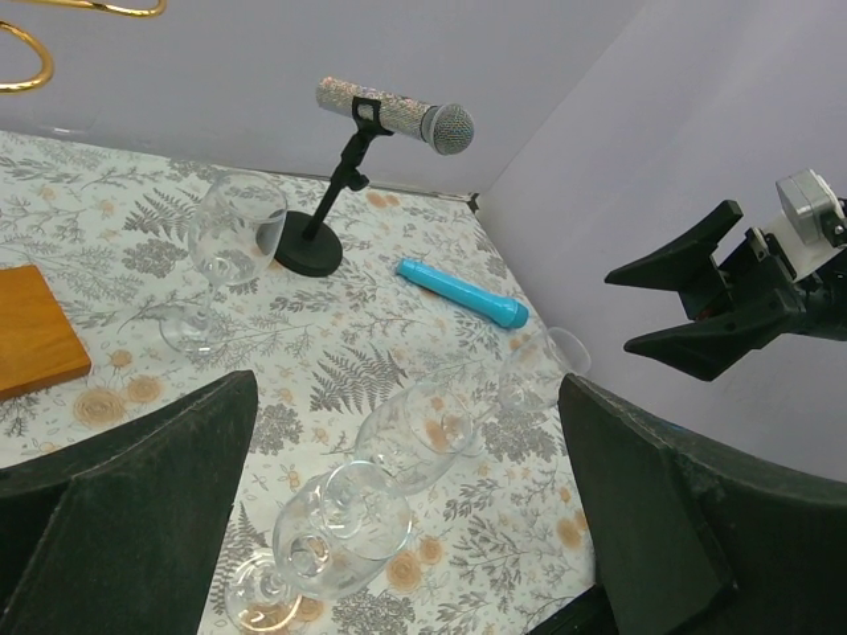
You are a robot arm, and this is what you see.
### How far ahead of the fingertips is the silver microphone, measured along the gripper's pointing direction?
Approx. 40.1 cm

### The silver microphone sideways from the fingers: how far?
Right: 3.1 cm

